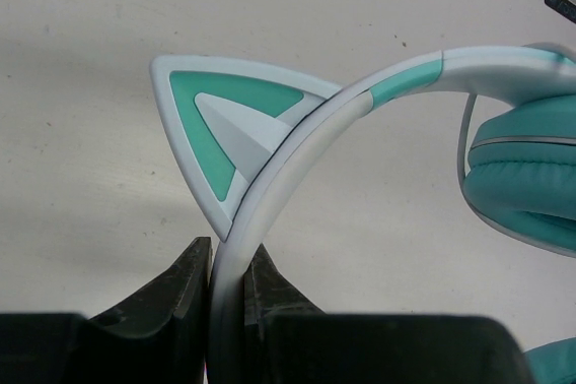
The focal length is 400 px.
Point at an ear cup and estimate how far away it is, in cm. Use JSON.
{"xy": [525, 174], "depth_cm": 11.8}
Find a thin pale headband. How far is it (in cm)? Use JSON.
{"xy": [333, 120], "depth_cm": 10.8}
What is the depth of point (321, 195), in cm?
43.4
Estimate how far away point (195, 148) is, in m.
0.108
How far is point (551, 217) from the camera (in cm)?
12.5
